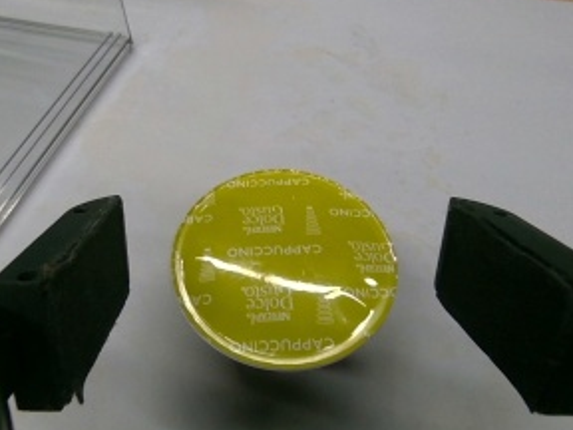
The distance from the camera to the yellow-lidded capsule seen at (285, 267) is 10.1 centimeters.
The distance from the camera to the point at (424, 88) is 20.1 centimeters.
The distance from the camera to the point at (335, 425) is 11.9 centimeters.
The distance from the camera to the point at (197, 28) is 21.8 centimeters.
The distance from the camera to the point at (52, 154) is 16.4 centimeters.
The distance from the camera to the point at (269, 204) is 11.0 centimeters.
